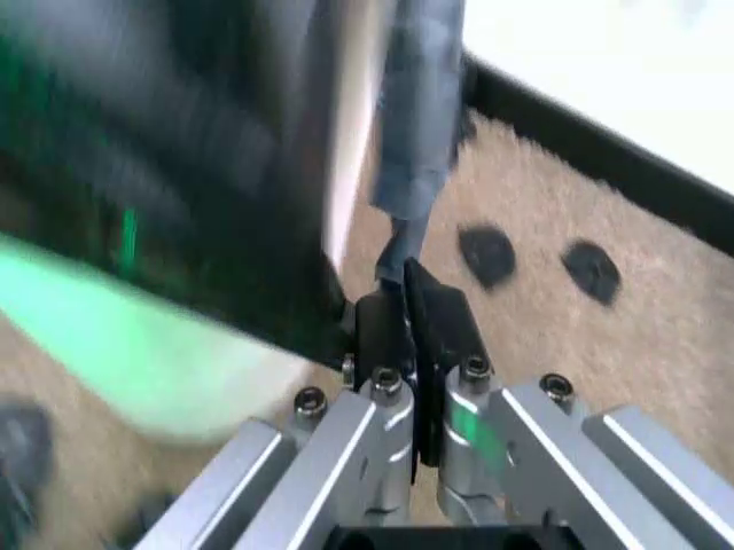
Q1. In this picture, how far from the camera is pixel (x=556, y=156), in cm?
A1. Close to 47.9 cm.

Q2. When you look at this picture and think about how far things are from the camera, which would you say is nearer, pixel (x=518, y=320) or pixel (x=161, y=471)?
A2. Pixel (x=161, y=471).

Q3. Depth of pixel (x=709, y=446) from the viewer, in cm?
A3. About 34.4 cm.

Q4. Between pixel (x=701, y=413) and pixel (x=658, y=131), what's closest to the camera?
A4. pixel (x=701, y=413)

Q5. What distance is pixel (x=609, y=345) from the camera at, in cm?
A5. 37.3 cm or so.

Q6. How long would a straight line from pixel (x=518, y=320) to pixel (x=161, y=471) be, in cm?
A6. They're about 32.5 cm apart.

